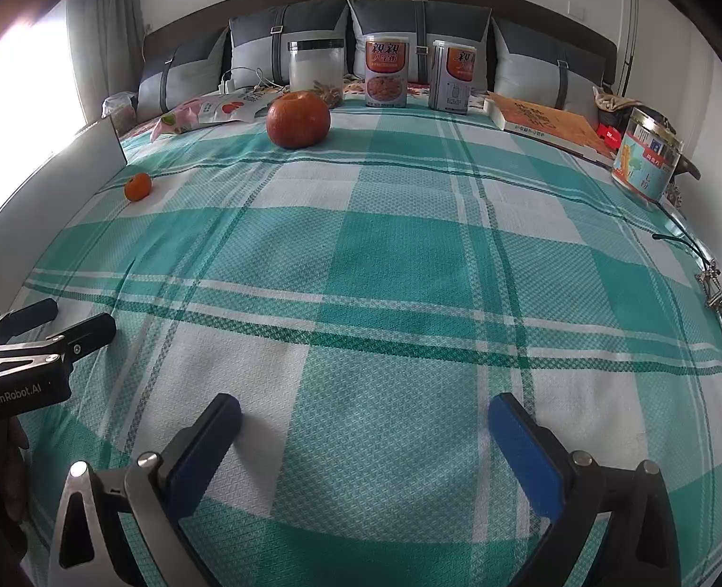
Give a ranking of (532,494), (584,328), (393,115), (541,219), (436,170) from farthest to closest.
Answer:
1. (393,115)
2. (436,170)
3. (541,219)
4. (584,328)
5. (532,494)

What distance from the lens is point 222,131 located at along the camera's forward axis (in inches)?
13.41

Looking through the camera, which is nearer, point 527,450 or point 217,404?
point 527,450

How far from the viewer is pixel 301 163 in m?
0.241

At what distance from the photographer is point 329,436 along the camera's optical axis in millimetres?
99

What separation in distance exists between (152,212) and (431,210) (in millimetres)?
239

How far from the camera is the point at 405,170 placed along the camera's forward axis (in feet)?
0.749

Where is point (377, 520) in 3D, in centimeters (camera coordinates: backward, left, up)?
(-7.8, -0.6, -7.7)

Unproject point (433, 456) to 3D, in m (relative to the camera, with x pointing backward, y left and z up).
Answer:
(-0.093, -0.027, -0.060)

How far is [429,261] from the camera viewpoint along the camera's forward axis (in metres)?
0.157

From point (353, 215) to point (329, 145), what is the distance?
0.435 ft

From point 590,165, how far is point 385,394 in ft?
1.437

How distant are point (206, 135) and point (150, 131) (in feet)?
0.990

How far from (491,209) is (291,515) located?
21.6 centimetres

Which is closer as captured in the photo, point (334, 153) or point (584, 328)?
point (584, 328)

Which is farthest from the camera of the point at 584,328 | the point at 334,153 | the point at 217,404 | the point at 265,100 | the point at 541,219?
the point at 265,100

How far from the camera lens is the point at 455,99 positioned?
1.152 ft

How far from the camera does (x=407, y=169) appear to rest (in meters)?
0.229

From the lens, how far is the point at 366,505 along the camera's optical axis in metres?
0.082

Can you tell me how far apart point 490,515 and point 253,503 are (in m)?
0.087

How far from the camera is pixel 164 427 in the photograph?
9.7 centimetres

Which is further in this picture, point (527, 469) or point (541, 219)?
point (541, 219)

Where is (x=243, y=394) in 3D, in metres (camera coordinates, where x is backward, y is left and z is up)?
(-0.109, 0.049, -0.041)
